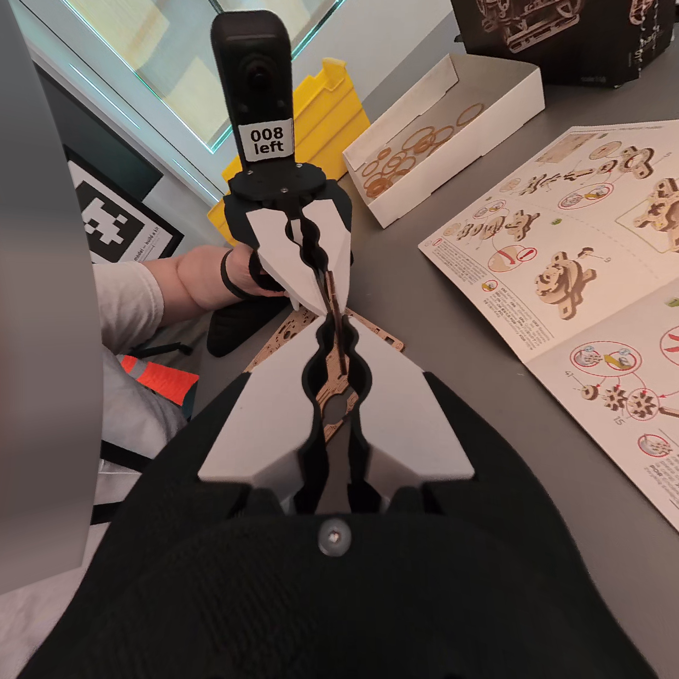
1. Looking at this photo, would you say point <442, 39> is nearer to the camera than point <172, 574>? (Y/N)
N.
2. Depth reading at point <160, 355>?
2.48 metres.
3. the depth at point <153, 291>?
0.41 metres.
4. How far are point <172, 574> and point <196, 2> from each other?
3.04 metres.
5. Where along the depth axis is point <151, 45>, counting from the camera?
1.96 metres.
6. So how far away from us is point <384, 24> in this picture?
2.05 metres.
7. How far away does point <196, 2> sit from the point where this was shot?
1.87 metres.
